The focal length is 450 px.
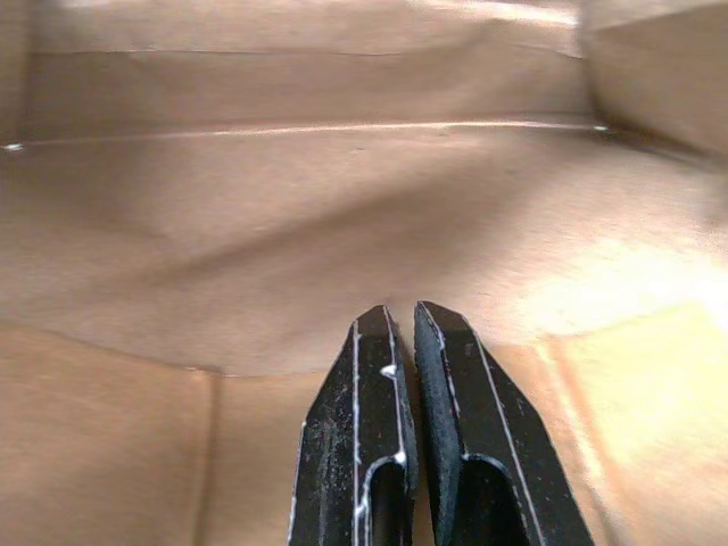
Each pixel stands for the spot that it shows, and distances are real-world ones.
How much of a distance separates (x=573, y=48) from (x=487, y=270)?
0.072 meters

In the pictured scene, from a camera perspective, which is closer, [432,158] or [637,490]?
[637,490]

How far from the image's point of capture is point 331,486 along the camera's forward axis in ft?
0.192

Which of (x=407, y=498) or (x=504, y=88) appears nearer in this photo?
(x=407, y=498)

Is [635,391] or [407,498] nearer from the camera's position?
[407,498]

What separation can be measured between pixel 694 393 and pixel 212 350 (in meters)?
0.102

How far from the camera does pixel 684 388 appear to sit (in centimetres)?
9.4

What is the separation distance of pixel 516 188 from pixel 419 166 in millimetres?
29

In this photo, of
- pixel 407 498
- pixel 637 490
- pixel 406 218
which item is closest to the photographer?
pixel 407 498

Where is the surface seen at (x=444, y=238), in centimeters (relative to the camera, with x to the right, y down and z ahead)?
(2.2, -0.9, 11.6)

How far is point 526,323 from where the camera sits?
108mm

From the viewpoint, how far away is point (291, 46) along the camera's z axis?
114 mm

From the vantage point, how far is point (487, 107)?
13.4 centimetres

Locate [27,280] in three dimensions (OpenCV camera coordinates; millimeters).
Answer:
(-76, 2, 101)

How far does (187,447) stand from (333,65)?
98mm

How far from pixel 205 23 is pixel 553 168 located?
102mm

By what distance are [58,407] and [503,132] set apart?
13.2 cm

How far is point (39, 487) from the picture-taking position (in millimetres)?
77

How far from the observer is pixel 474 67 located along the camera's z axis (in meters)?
0.126

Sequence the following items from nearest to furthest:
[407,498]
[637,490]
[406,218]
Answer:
[407,498], [637,490], [406,218]

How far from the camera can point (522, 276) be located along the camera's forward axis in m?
0.115

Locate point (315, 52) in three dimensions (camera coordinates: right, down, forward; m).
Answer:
(-0.011, -0.057, 0.116)

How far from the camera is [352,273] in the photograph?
4.31 inches
